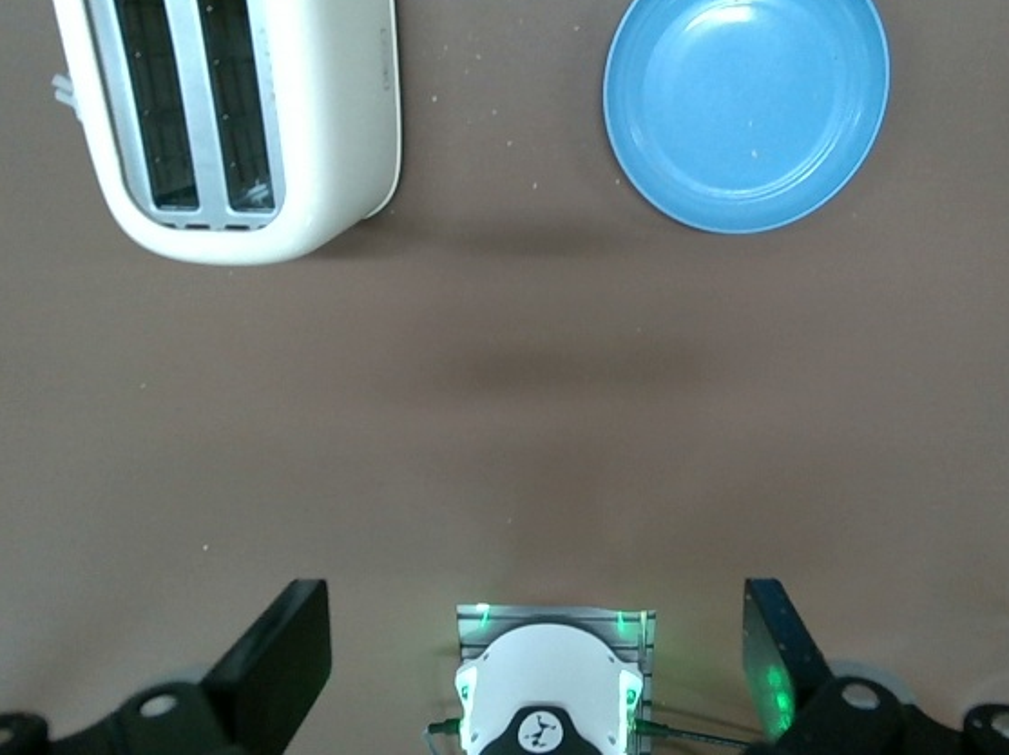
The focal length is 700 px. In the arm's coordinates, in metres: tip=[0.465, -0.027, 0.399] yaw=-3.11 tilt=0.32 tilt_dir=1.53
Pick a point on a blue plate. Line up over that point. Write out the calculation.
Blue plate: at (745, 93)
Going straight down, the gripper lands at: (581, 200)
Error right in the picture ≈ 0.120 m
Error up in the picture ≈ 0.076 m
Picture right, in the arm's axes = (cos(yaw), sin(yaw)) = (cos(-3.11), sin(-3.11)) = (-1.000, -0.032)
Picture up, in the arm's axes = (-sin(yaw), cos(yaw)) = (0.032, -1.000)
Move = error right × picture right + error up × picture up = 0.120 × (-1.000, -0.032) + 0.076 × (0.032, -1.000) = (-0.118, -0.080) m
Target = tip + move = (0.465, -0.027) + (-0.118, -0.080) = (0.347, -0.107) m
Distance to move = √((-0.118)² + (-0.080)²) = 0.143 m
Lined up already (within 0.02 m)? 0.143 ≥ 0.02, so no
